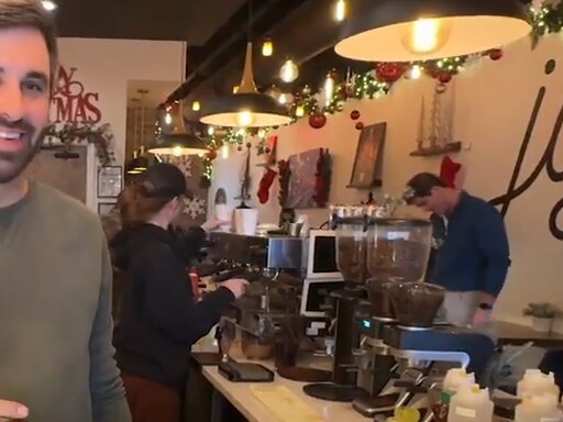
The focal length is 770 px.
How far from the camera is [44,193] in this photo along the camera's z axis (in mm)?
1405

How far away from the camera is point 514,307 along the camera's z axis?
17.8 ft

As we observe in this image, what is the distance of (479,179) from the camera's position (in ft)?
18.9

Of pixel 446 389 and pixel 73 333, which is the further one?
pixel 446 389

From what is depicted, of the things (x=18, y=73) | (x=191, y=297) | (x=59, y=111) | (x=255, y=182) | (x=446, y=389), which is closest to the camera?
(x=18, y=73)

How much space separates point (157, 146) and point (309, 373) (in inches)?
162

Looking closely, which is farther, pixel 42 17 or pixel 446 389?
pixel 446 389

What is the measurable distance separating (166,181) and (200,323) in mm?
593

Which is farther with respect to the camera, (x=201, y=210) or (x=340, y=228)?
(x=201, y=210)

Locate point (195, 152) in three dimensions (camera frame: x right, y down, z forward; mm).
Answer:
(-838, -566, 7432)

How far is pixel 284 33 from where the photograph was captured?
7.09m

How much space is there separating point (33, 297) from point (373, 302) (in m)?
1.50

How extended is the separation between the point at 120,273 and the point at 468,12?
173 centimetres

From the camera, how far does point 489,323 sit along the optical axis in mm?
5206

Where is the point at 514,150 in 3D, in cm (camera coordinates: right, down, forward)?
(151, -40, 542)

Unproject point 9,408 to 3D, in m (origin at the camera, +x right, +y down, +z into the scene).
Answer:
(-0.38, 0.28, 1.03)

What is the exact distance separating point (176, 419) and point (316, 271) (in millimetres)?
960

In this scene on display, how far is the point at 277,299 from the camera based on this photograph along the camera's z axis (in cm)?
365

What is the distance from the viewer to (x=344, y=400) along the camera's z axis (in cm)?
276

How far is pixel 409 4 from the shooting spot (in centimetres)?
226

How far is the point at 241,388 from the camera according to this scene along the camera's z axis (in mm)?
2948

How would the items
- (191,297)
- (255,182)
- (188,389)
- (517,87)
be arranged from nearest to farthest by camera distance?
1. (191,297)
2. (188,389)
3. (517,87)
4. (255,182)

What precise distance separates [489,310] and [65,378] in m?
4.17
